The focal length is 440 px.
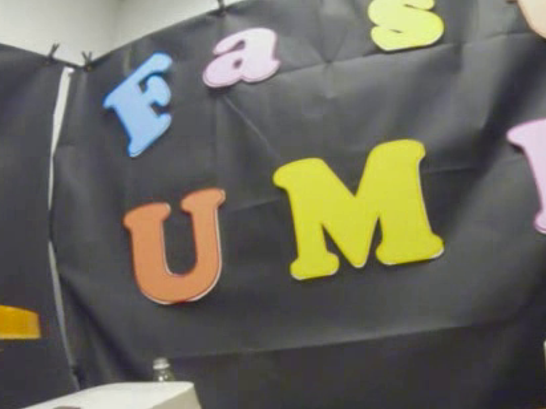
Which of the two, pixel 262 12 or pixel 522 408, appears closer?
pixel 522 408

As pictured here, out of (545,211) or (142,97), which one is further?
(142,97)

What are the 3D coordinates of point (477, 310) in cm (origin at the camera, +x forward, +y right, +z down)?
(75.2, 40.6, 23.2)

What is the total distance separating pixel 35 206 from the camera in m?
0.97

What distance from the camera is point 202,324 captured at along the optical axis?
90.3 centimetres

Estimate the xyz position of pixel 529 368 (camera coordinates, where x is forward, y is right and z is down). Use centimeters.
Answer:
(68.4, 51.2, 36.6)

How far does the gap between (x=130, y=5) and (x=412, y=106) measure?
1.20m

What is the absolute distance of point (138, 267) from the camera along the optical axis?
958 mm

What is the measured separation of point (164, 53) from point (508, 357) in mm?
1220

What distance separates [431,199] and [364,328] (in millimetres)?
339

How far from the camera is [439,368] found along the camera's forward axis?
757 mm

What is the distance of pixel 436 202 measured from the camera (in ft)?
2.77

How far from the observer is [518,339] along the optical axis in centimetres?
70.9

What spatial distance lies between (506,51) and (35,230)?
1229 mm

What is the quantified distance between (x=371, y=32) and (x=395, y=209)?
0.53 m

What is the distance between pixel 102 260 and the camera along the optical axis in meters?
0.97

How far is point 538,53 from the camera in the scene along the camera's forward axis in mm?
825

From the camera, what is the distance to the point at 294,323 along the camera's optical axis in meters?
0.88

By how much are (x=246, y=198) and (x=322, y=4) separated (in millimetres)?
642

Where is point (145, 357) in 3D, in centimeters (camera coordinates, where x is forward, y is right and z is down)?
(88.4, -30.6, 37.4)
